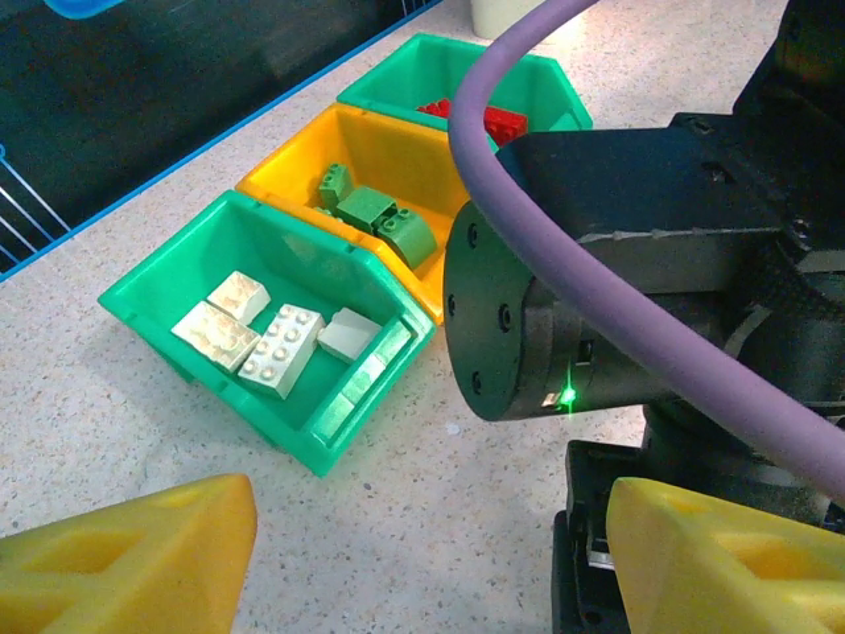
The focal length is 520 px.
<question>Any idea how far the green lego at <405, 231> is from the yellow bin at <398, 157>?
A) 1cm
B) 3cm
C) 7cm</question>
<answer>C</answer>
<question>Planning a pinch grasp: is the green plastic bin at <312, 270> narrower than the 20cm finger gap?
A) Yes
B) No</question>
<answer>A</answer>
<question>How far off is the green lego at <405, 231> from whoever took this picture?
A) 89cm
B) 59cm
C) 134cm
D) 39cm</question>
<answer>D</answer>
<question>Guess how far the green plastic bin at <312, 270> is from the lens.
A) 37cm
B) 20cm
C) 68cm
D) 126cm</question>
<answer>A</answer>
